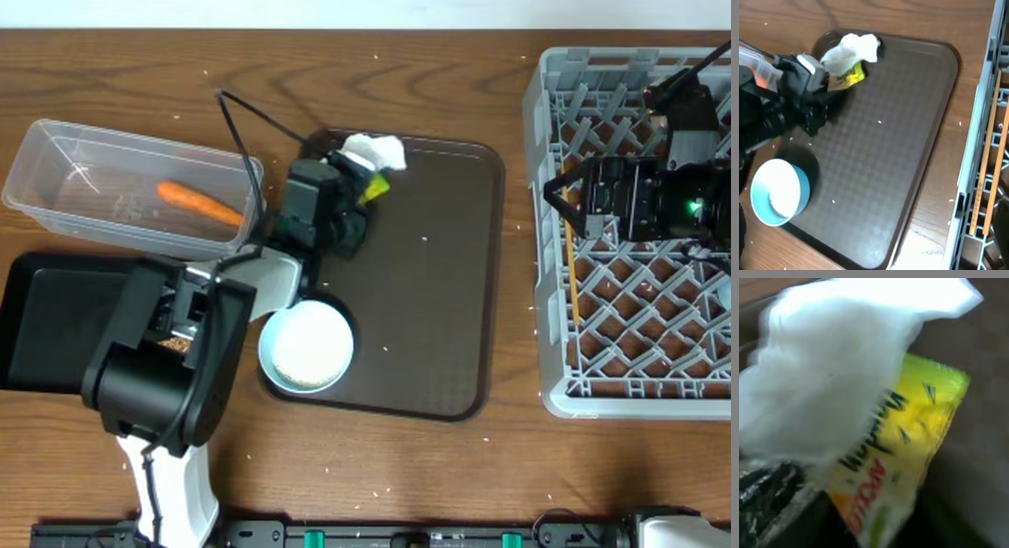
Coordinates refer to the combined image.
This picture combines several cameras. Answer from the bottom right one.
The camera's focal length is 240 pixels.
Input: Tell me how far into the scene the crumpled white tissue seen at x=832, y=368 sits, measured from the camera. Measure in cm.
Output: 10.6 cm
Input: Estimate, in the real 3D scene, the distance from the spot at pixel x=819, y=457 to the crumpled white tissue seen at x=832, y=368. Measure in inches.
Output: 1.5 in
